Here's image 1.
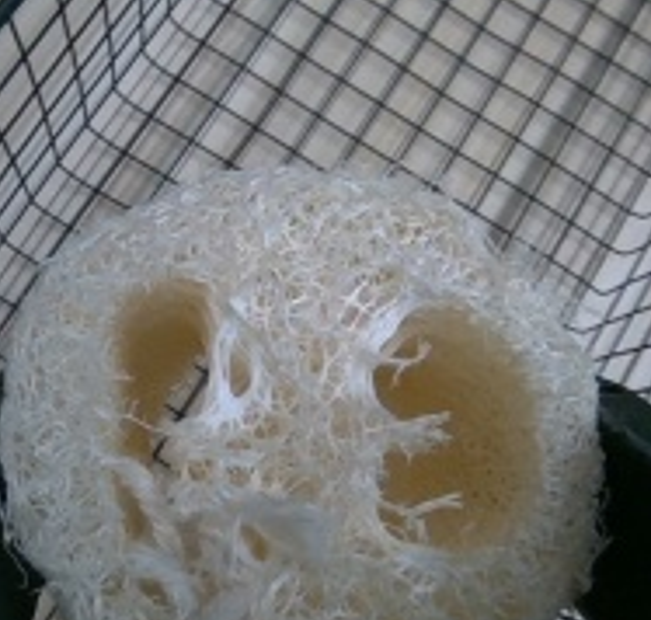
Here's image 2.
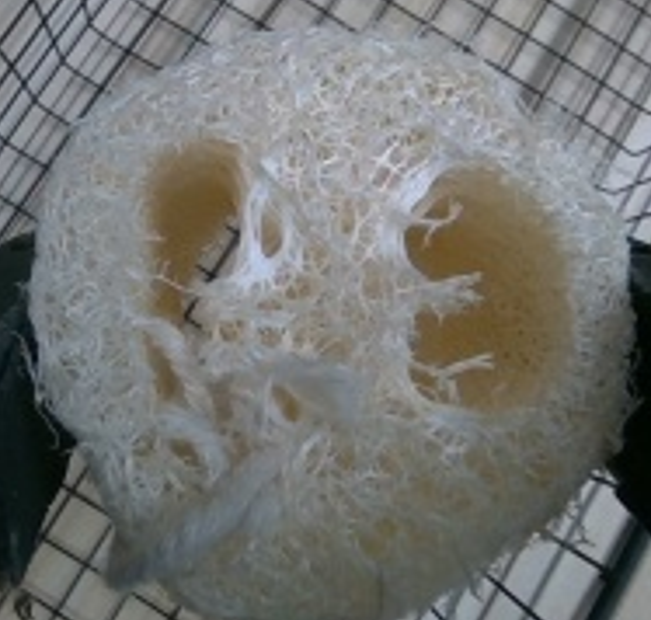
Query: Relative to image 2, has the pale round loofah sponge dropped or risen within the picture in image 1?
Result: Dropped
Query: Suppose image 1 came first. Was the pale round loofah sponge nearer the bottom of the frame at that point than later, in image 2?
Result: Yes
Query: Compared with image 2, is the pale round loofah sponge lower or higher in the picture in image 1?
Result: Lower
